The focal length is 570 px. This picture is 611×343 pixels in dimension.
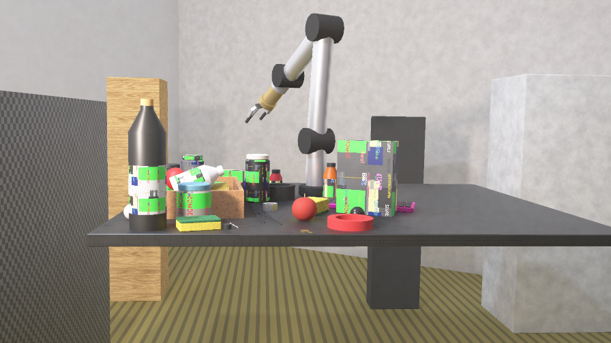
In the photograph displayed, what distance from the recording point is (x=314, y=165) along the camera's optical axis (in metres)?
1.992

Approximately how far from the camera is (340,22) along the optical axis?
193.0cm

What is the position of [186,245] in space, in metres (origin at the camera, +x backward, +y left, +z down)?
(-1.318, 0.276, 0.171)

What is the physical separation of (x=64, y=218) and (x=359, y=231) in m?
1.030

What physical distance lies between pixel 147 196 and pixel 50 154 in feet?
1.906

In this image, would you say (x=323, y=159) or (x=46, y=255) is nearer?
(x=46, y=255)

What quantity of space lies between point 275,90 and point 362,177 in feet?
2.732

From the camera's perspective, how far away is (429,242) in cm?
136.0

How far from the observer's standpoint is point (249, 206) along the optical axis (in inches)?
68.60

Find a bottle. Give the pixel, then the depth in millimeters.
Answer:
[330,181], 1861 millimeters

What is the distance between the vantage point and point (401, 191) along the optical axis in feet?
7.133

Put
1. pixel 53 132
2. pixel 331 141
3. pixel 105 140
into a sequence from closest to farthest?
pixel 53 132
pixel 331 141
pixel 105 140

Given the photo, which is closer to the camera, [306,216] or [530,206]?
[306,216]

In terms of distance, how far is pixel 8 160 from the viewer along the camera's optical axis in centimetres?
144.2

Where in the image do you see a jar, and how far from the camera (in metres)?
(194,199), 1.410 metres

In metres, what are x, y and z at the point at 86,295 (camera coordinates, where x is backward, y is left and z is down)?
(-2.100, 0.807, 0.460)

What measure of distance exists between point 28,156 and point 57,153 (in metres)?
0.224

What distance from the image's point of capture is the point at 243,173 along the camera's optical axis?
6.552ft

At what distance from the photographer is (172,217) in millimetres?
1504
